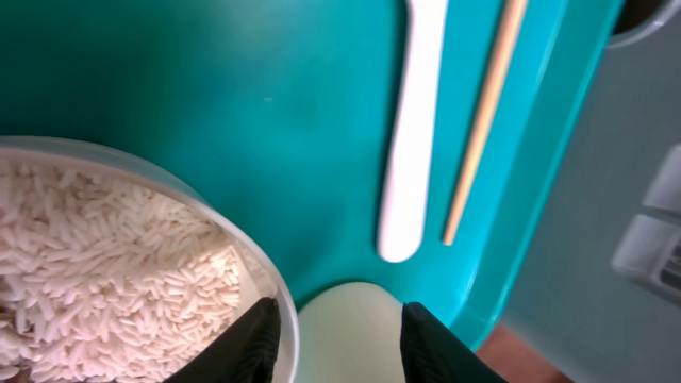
Prompt: Distance of the spot at (90, 144) from the lens? Report lengths in inches.
Response: around 3.7 inches

Prompt: Depth of the spot at (81, 310) from the viewer? Report lengths in inches.
Response: around 4.2 inches

Prompt: Check: the spot at (652, 62) nearer than 3.4 inches to camera? True or false?
Response: false

Prompt: Please tell me the depth of the spot at (70, 322) as seen from the camera. Report lengths in inches.
Response: around 4.1 inches

